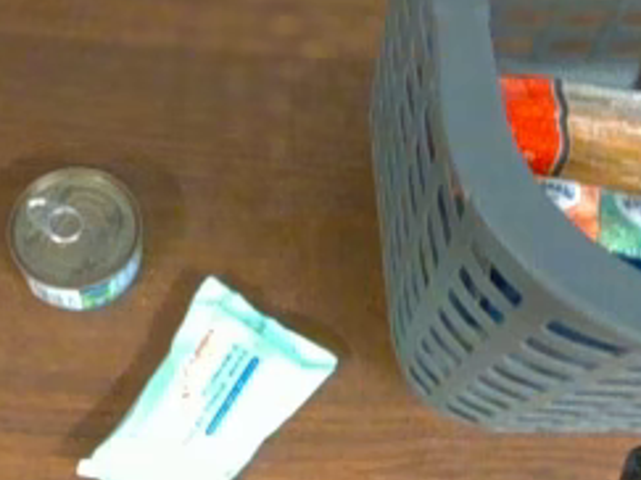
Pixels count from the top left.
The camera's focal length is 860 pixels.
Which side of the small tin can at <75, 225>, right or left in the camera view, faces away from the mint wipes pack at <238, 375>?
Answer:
Left
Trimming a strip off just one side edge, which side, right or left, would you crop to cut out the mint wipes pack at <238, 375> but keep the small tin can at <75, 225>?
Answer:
Right
